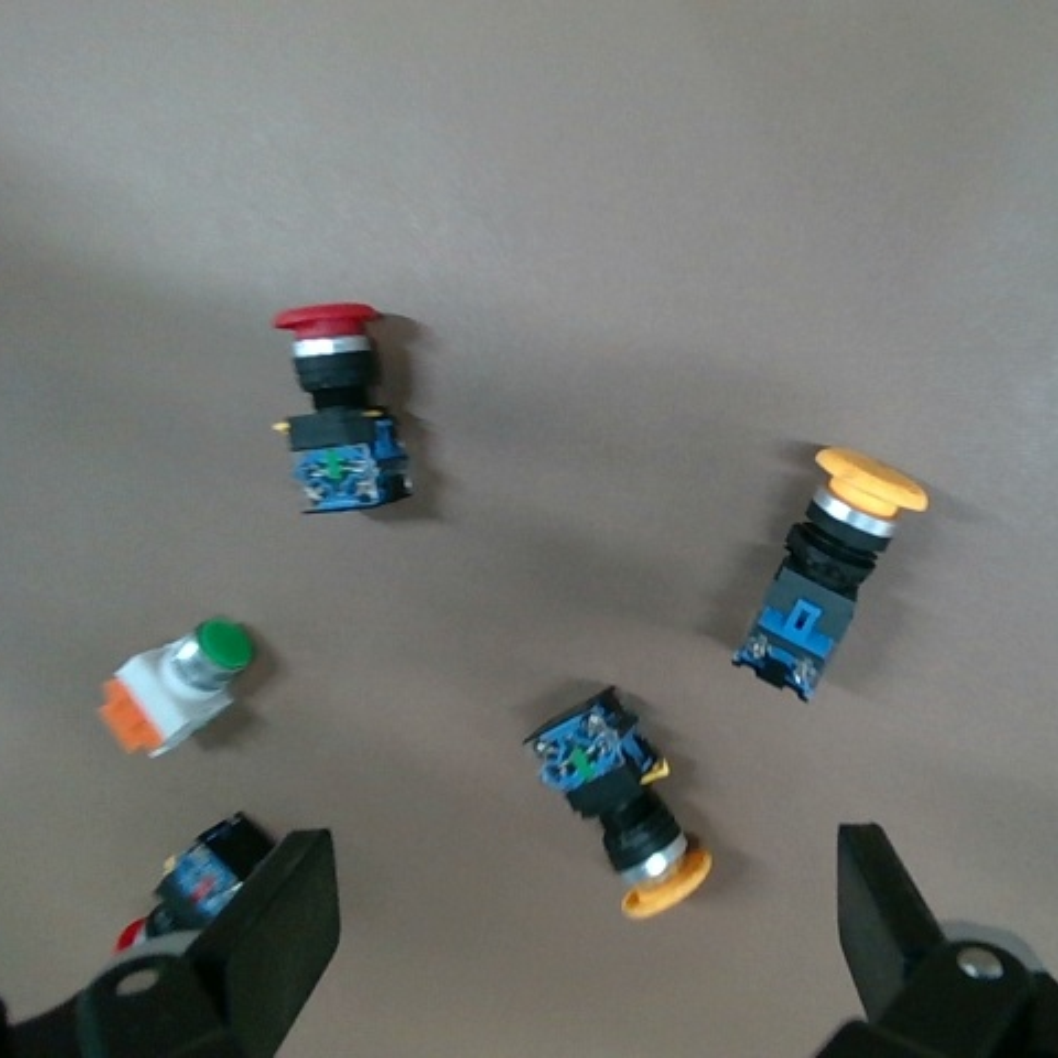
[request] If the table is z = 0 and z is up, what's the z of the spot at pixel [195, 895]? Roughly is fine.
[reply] 3 centimeters
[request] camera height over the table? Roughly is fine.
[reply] 32 centimeters
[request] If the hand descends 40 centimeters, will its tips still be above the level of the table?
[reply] No
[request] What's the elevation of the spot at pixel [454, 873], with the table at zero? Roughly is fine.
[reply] 0 centimeters
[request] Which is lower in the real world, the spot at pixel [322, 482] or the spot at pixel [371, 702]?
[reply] The spot at pixel [371, 702]
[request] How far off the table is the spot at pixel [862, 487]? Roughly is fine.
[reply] 3 centimeters
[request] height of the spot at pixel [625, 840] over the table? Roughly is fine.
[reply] 3 centimeters
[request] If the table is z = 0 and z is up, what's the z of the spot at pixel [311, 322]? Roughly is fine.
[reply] 3 centimeters
